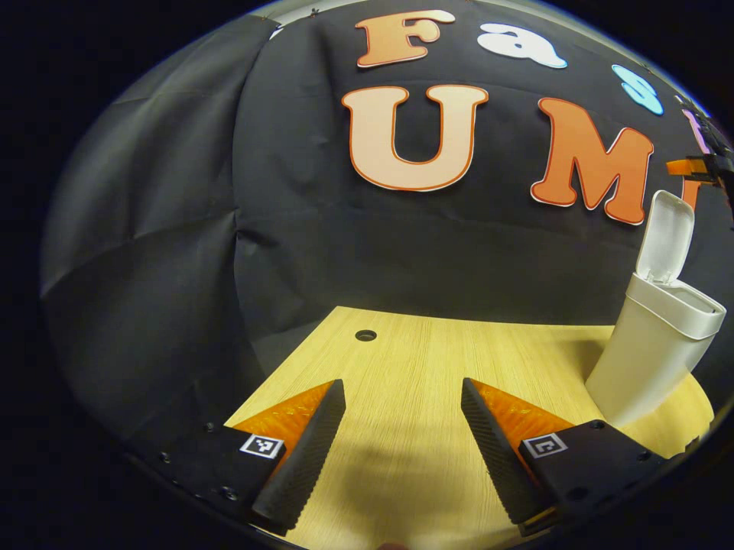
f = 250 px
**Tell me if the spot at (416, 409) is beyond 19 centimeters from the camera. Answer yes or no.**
Yes.

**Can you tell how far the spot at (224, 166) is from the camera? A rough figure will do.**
43 centimeters.

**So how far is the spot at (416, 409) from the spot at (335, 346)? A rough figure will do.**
27 centimeters.

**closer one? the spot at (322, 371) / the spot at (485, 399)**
The spot at (485, 399).

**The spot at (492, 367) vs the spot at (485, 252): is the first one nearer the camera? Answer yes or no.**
Yes.

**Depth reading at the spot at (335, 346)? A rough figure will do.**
58 centimeters.

